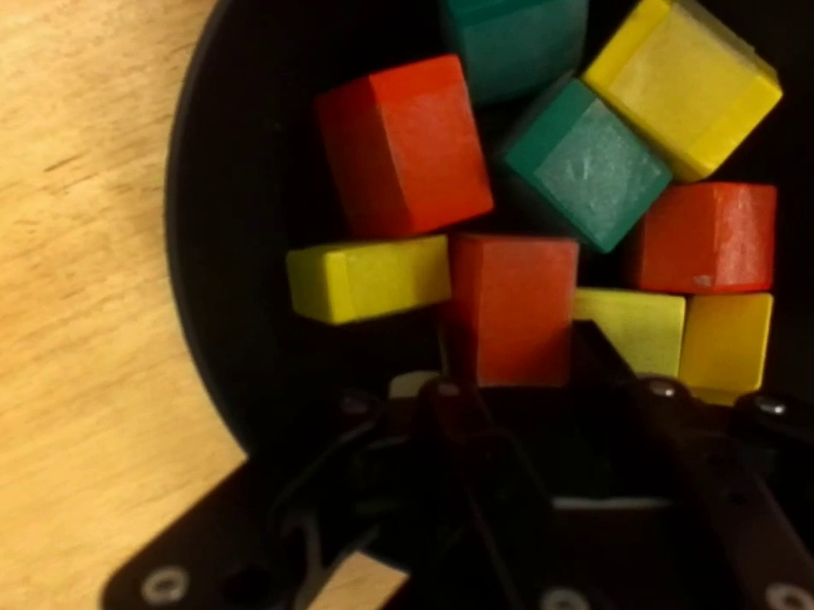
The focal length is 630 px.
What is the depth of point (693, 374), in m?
0.174
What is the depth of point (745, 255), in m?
0.163
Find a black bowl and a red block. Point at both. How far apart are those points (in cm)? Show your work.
Black bowl: pixel (231, 214), depth ≈ 15.0 cm
Red block: pixel (521, 311), depth ≈ 15.5 cm
Gap across the image ≈ 7.4 cm
Depth gap = 15.5 - 15.0 = 0.5 cm
Total distance = √(gap across the image² + depth gap²) = √(7.4² + 0.5²) = 7.4 cm
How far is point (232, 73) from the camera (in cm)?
13.7
